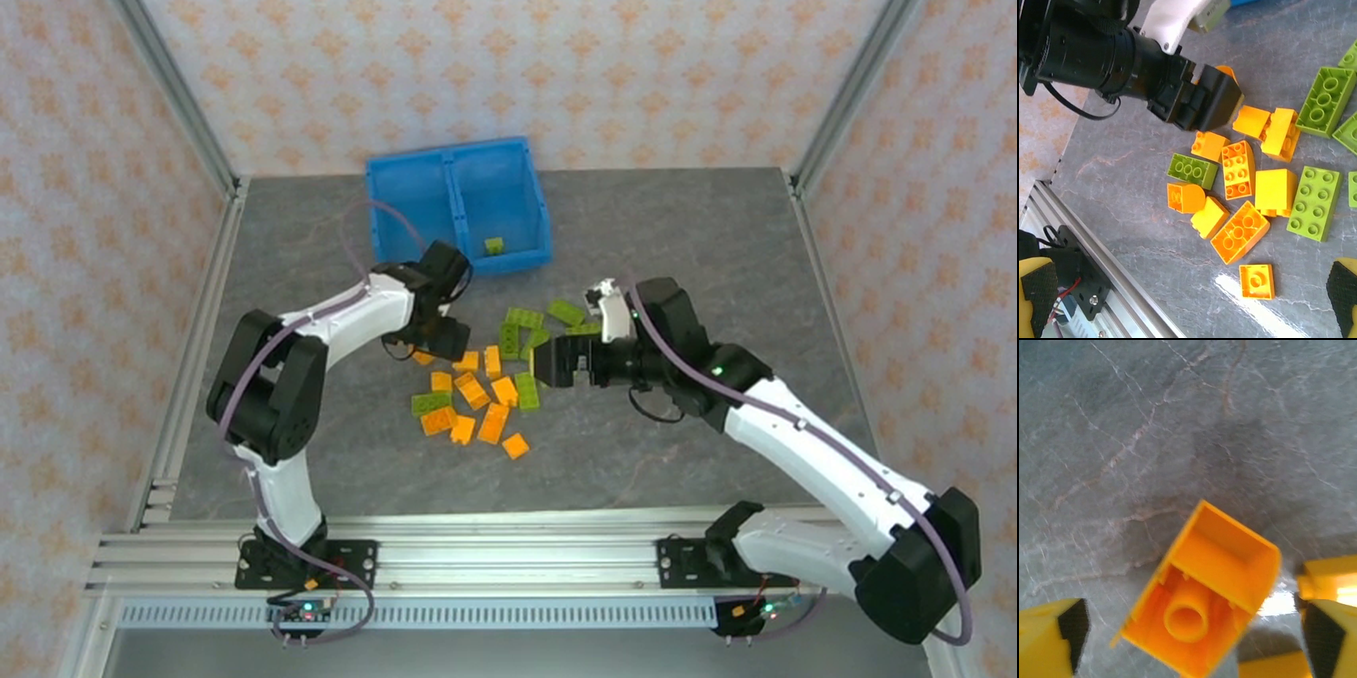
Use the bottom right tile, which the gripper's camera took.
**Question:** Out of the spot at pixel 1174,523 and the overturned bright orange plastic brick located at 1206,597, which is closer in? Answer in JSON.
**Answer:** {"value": "overturned bright orange plastic brick located at 1206,597"}

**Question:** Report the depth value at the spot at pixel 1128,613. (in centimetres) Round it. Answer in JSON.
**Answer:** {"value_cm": 13}

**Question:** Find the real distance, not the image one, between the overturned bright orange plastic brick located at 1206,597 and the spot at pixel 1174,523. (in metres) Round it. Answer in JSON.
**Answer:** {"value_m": 0.04}

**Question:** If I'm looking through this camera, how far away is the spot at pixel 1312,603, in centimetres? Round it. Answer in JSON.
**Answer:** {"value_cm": 9}

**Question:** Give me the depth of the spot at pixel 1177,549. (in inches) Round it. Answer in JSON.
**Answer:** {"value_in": 3}

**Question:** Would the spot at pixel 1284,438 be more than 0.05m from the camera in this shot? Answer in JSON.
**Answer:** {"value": true}

